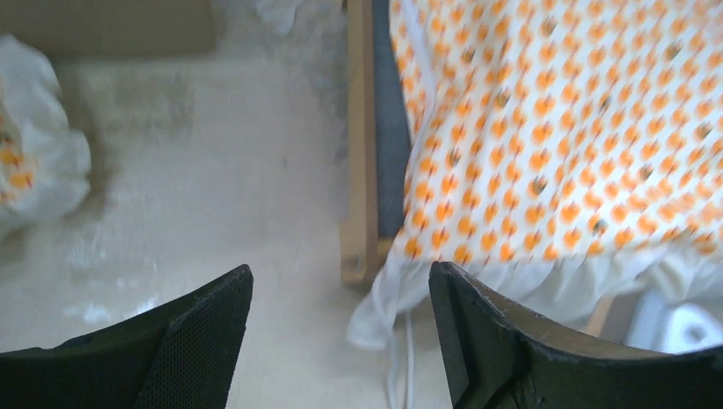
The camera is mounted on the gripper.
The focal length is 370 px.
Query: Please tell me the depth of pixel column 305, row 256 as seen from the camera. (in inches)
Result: Estimated at 14.6 inches.
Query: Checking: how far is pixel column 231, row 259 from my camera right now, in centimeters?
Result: Depth: 35.2 centimeters.
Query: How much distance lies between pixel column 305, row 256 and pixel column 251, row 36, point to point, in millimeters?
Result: Estimated: 255 millimeters.
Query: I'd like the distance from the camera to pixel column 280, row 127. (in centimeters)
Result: Maybe 39.5 centimeters.
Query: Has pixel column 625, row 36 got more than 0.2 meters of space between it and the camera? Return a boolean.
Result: True
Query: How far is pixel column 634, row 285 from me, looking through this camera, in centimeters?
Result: 33.3 centimeters from the camera.
